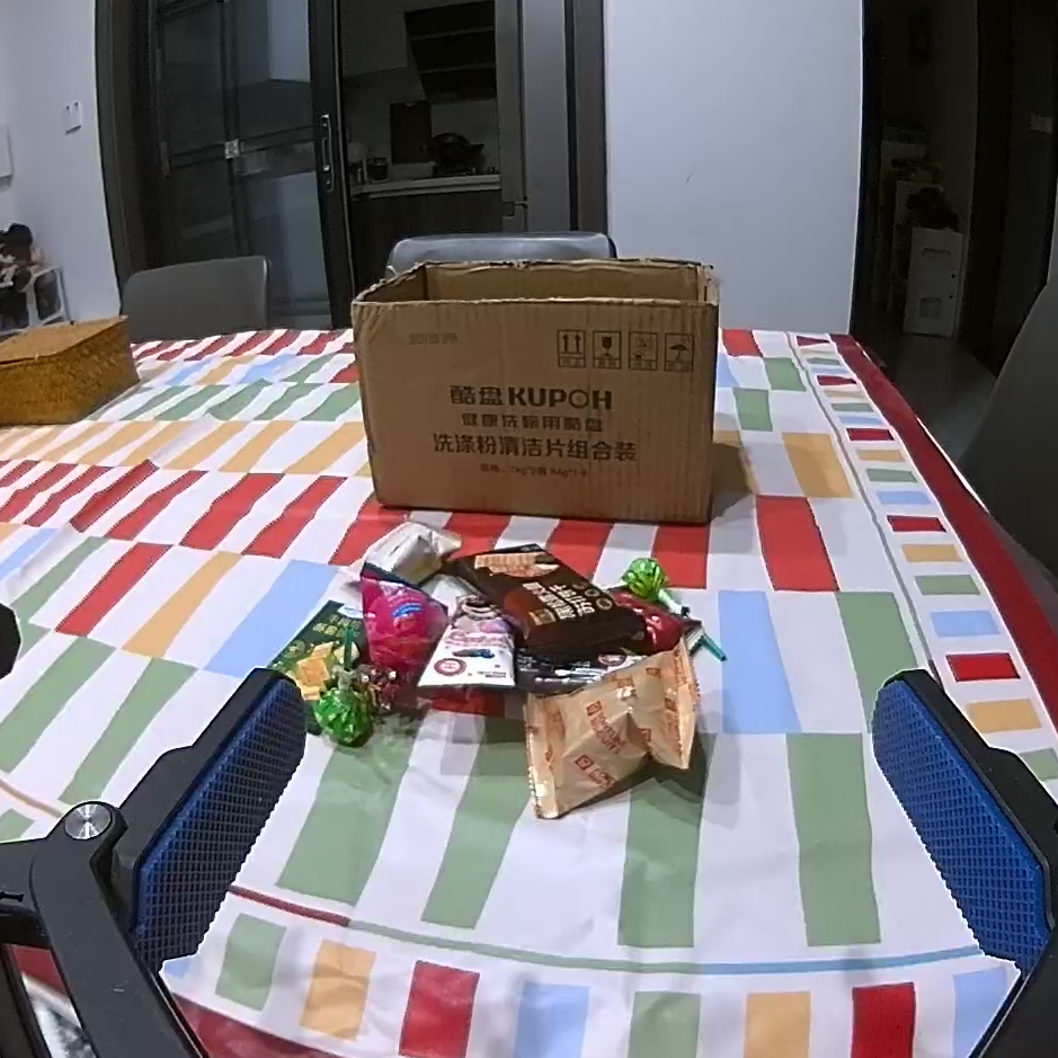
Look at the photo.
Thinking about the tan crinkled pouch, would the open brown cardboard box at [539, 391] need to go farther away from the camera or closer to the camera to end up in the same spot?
closer
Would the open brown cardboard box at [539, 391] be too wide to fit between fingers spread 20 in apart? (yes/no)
no
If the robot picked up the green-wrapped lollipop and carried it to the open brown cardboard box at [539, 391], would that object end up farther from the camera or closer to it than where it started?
farther
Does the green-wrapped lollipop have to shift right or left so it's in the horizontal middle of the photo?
right
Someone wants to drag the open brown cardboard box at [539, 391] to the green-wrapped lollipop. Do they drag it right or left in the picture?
left
